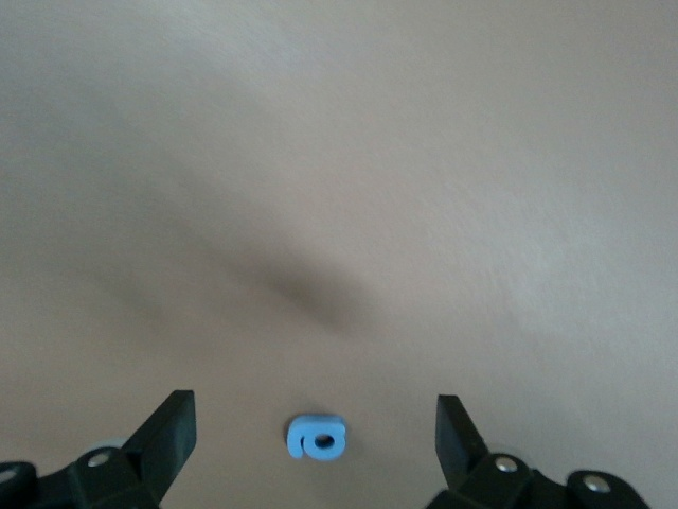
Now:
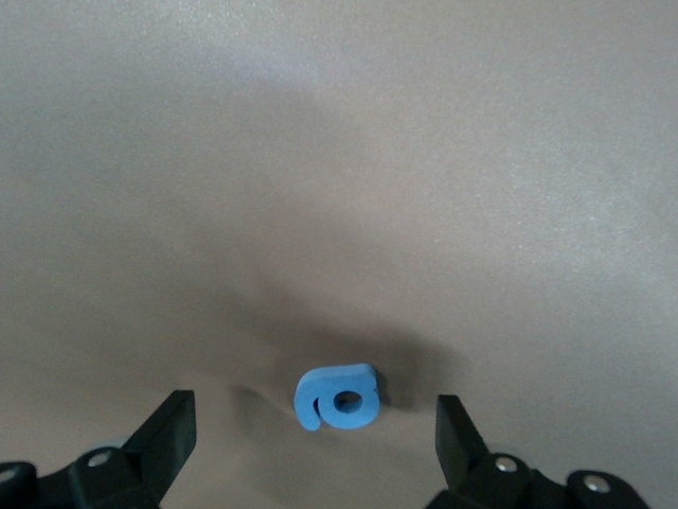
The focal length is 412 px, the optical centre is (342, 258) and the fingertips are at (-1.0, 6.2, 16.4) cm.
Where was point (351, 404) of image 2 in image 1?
[326, 444]
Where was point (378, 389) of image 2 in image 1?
[346, 435]
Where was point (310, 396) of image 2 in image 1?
[298, 434]
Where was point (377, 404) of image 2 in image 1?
[343, 445]
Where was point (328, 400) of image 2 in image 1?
[311, 438]
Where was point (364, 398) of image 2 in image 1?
[336, 440]
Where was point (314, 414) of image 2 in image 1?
[299, 447]
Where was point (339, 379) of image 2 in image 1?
[320, 425]
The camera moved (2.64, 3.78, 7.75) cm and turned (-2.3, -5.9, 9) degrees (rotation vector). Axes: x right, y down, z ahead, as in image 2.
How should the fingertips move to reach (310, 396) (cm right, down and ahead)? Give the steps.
Same point in image 1: (298, 434)
Lens distortion: small
Corrected for the turn = (298, 434) rotated by (2.3, 5.9, -9) degrees = (367, 416)
Parallax in x = 367 - 310 = 57 px
Pixels from centre = 367 - 342 = 25 px
Depth = (focal length * move right - pixels from centre * move ahead) / parallax = (412 * 2.64 - 25 * 7.75) / 57 = (1087.68 - 193.75) / 57 = 893.93 / 57 = 15.7 cm
Right of the camera = (x - centre x) * depth / focal length = (310 - 342) * 15.7 / 412 = -1.2 cm
Down from the camera = (y - centre y) * depth / focal length = (396 - 258) * 15.7 / 412 = 5.3 cm
Offset = (right, down, depth) - fingertips = (-1.2, 5.3, 15.7) - (-1.0, 6.2, 16.4) = (-0.2, -0.9, -0.7) cm
Between the fingers? maybe
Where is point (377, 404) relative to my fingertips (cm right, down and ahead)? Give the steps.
Same point in image 1: (343, 445)
Lens distortion: small
Corrected for the turn = (343, 445) rotated by (2.3, 5.9, -9) degrees = (413, 421)
Parallax in x = 413 - 377 = 36 px
Pixels from centre = 413 - 342 = 71 px
Depth = (focal length * move right - pixels from centre * move ahead) / parallax = (412 * 2.64 - 71 * 7.75) / 36 = (1087.68 - 550.25) / 36 = 537.43 / 36 = 14.9 cm
Right of the camera = (x - centre x) * depth / focal length = (377 - 342) * 14.9 / 412 = 1.3 cm
Down from the camera = (y - centre y) * depth / focal length = (404 - 258) * 14.9 / 412 = 5.3 cm
Offset = (right, down, depth) - fingertips = (1.3, 5.3, 14.9) - (-1.0, 6.2, 16.4) = (2.3, -0.9, -1.5) cm
Between the fingers? maybe
